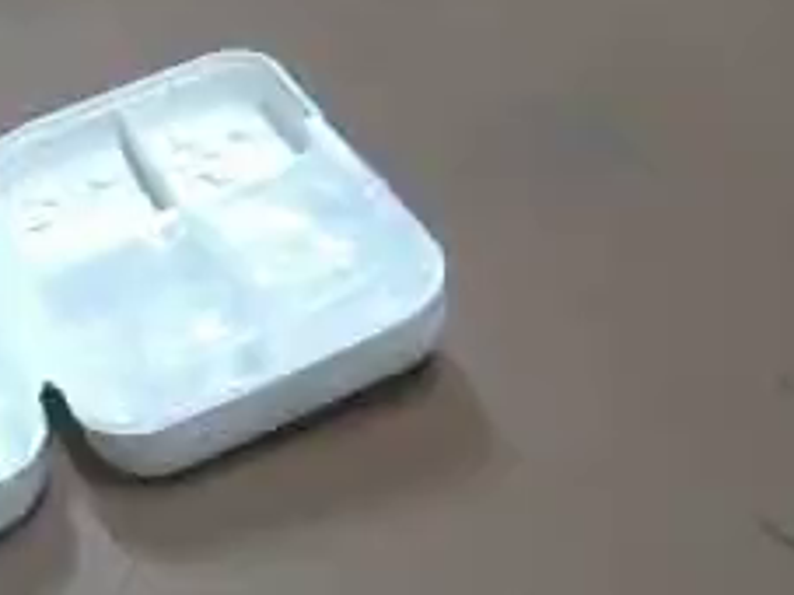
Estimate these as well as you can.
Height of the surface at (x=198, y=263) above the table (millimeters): 18
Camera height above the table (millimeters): 184
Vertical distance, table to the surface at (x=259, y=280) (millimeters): 19
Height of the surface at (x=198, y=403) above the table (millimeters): 17
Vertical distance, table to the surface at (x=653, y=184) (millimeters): 0
